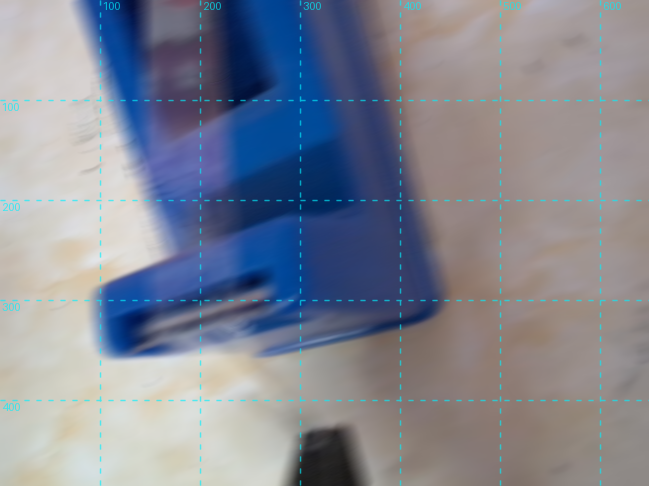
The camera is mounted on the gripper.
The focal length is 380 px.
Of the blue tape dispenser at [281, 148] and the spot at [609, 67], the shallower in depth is the blue tape dispenser at [281, 148].
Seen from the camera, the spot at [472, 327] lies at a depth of 10.5 centimetres.
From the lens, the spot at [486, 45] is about 11.2 centimetres away.
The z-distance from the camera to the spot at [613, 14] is 9.9 centimetres.
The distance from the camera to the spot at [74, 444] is 16.7 centimetres.
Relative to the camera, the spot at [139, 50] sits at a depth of 8.7 centimetres.
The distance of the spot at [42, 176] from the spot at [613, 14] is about 24.9 centimetres.
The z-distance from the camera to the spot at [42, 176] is 20.2 centimetres.
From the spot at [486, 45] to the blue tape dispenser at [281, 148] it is 7.5 centimetres.
